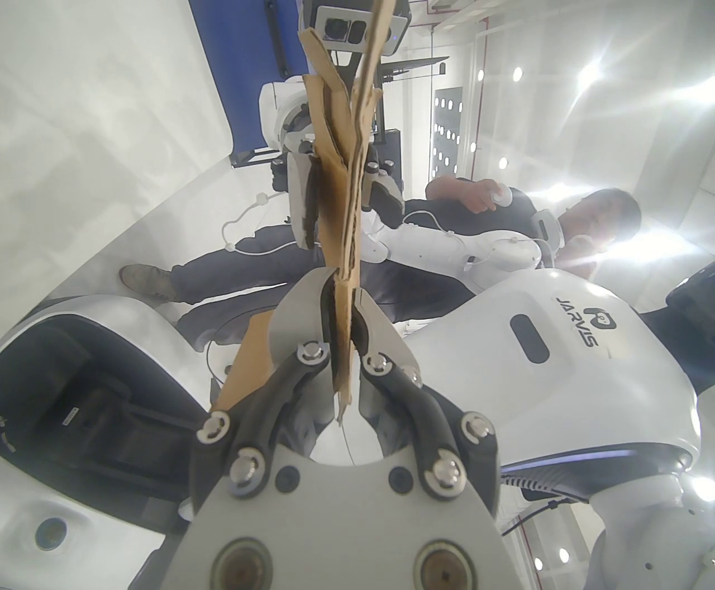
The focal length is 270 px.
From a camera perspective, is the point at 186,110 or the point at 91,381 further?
the point at 91,381

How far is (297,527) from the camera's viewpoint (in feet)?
0.17

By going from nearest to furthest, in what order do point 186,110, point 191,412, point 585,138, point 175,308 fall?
point 186,110 < point 191,412 < point 175,308 < point 585,138

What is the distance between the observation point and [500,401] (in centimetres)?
30.3

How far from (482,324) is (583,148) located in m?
5.17

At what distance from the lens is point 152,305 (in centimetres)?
109.2

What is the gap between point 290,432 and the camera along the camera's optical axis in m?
0.07

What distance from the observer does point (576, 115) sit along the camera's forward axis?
3694mm

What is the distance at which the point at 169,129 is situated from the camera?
1.275 ft

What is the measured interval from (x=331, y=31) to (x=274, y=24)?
53.8 cm

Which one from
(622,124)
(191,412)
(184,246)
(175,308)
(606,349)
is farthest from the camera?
(622,124)

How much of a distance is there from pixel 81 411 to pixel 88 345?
0.15 m

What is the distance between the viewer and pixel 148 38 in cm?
34.7

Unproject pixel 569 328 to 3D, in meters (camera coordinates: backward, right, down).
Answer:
(-0.295, 0.253, 0.038)

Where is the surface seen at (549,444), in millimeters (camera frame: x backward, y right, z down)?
(-272, 216, 160)

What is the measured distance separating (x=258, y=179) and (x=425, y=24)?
228.15 inches

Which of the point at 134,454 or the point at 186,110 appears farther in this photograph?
the point at 134,454

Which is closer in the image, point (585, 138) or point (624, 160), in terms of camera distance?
point (624, 160)

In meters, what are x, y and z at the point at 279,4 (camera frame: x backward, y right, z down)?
(-0.504, -0.139, -0.593)

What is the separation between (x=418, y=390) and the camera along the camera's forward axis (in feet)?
0.26

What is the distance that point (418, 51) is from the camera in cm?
545.0

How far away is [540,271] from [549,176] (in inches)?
213.20

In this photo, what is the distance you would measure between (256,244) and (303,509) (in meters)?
1.00
